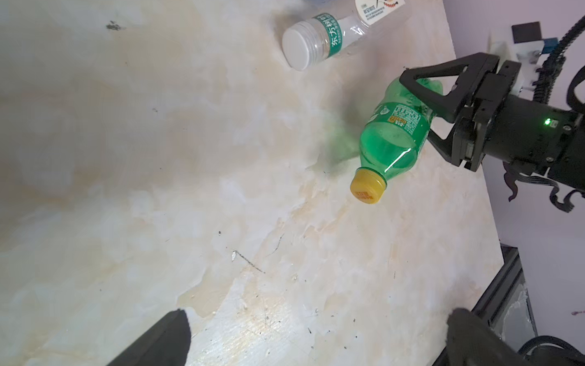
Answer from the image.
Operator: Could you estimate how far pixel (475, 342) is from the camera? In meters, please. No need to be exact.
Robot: About 0.08 m from the camera.
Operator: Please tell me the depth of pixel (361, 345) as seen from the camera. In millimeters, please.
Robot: 299 mm, roughly.
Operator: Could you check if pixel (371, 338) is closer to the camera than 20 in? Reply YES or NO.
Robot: YES
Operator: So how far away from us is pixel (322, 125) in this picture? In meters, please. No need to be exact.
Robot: It's about 0.30 m away.
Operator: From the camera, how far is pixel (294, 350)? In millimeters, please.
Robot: About 255 mm from the camera.
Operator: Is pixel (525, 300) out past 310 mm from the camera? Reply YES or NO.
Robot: YES
